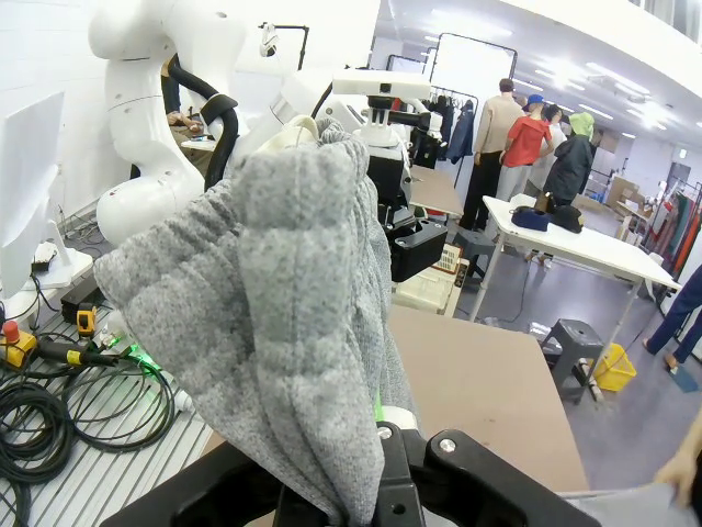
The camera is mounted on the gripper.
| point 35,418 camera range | 0.54m |
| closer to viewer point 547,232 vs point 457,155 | point 547,232 |
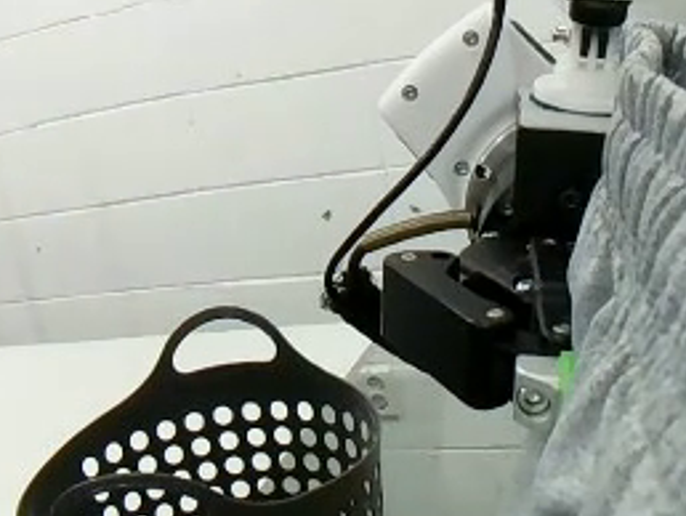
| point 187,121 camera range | 1.86m |
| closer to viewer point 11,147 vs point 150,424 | point 150,424 |
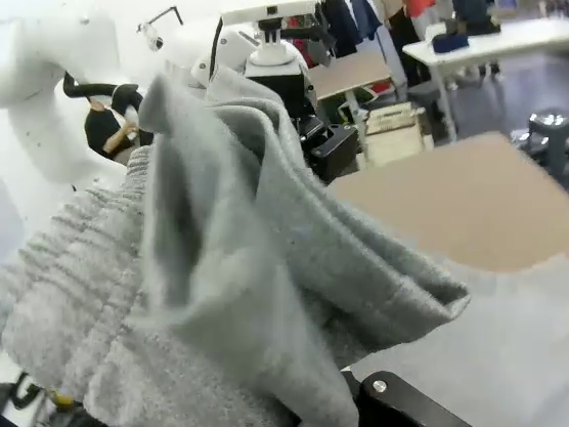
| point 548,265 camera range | 0.40m |
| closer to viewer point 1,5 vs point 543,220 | point 543,220 |
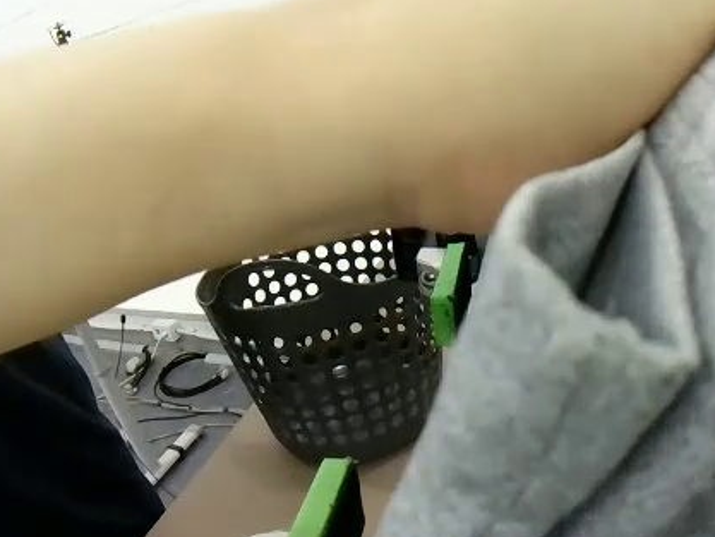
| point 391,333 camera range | 0.53m |
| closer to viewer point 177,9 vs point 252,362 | point 252,362 |
